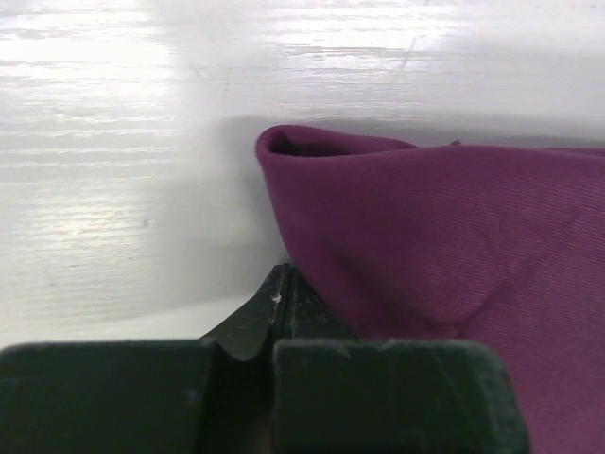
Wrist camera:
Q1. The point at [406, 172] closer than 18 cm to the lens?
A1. yes

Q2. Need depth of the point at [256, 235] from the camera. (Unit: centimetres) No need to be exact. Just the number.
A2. 14

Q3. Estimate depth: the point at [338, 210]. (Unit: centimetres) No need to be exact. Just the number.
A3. 10

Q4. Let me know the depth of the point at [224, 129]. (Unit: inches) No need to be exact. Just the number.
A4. 5

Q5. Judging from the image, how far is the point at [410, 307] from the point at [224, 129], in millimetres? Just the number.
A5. 80

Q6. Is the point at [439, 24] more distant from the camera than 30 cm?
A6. no

